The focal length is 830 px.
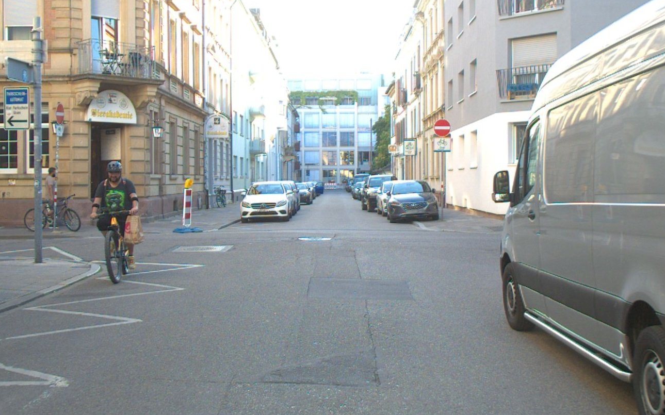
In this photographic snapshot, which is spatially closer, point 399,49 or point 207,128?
point 207,128

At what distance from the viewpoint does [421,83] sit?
5168 cm

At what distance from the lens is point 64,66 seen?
25.7m

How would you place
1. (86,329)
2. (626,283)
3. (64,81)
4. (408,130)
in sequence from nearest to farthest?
(626,283)
(86,329)
(64,81)
(408,130)

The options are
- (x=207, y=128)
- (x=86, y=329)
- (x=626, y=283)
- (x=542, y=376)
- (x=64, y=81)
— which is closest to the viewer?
(x=626, y=283)

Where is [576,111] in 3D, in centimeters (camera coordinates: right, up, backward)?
(189, 71, -648)

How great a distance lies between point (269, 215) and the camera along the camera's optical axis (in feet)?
101

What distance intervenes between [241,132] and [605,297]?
5099 centimetres

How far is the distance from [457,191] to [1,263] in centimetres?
2486

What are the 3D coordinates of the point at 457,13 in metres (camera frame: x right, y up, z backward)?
(5.40, 8.01, -35.90)

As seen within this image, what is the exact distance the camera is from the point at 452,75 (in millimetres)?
37715

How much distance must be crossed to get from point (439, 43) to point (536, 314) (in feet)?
118

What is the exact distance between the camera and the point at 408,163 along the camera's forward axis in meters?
61.5

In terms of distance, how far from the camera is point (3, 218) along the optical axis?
25838 mm

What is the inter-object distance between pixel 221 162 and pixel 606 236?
42.9 metres

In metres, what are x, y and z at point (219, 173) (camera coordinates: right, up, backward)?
(-6.31, 1.76, -46.05)

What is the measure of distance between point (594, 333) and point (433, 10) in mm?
41400

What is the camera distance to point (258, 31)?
215 ft

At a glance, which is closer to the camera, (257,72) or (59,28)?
(59,28)

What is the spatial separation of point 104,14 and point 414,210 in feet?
40.3

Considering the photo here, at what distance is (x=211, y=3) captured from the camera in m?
42.6

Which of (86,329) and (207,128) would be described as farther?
(207,128)

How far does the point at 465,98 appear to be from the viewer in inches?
1349
